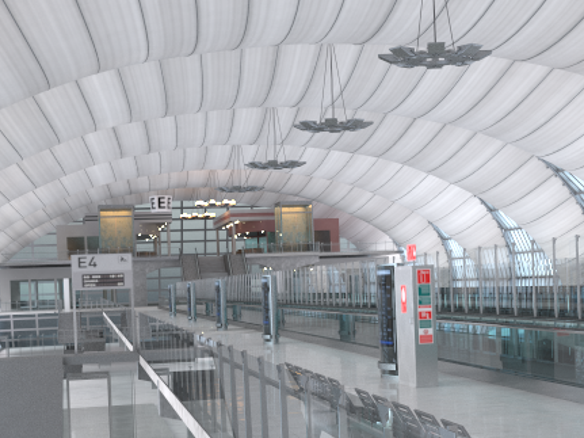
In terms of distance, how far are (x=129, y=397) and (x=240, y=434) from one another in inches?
1661

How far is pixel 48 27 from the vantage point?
4420 cm

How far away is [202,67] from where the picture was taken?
62.8 m

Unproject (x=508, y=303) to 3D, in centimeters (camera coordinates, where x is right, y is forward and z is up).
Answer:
(396, 2167, -153)

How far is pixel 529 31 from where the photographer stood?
49.7m

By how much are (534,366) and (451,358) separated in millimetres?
3900

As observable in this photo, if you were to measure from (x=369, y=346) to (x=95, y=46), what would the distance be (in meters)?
24.2

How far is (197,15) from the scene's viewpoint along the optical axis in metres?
46.1

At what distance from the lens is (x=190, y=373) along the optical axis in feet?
50.0

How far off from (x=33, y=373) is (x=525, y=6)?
26718mm

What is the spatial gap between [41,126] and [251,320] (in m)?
23.0

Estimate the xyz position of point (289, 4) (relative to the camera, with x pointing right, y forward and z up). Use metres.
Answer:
(-0.06, 46.73, 8.16)

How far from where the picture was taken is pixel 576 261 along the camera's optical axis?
18462 mm

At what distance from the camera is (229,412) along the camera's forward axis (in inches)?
433

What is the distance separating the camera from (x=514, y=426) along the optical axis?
41.1ft

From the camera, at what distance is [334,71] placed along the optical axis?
64797 mm

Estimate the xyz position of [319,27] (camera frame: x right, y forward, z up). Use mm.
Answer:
(1141, 49417, 7732)
